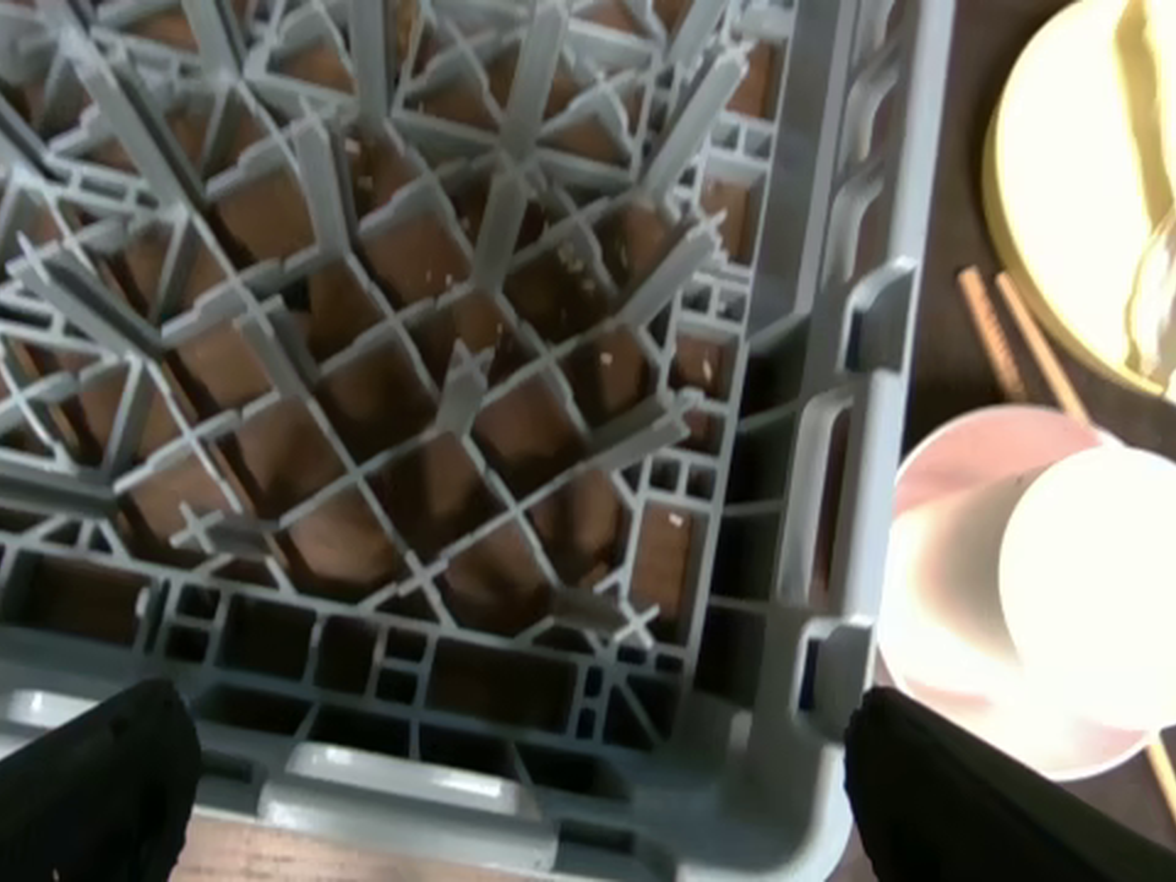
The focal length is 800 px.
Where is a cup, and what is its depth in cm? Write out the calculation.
Position in the image: (1079, 603)
Endpoints: (1048, 702), (1099, 448)
Apparent size = sqrt((1099 - 1048)**2 + (702 - 448)**2) = 259 px
Real size ~ 7.3 cm
Depth = focal length * real size / apparent size = 800 * 7.3 / 259 = 22.5 cm
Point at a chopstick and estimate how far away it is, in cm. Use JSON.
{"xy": [973, 292], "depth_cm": 32.0}
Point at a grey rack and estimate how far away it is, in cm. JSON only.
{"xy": [322, 331], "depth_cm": 28.0}
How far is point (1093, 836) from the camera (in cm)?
6.1
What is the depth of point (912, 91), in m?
0.22
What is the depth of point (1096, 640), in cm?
21.8
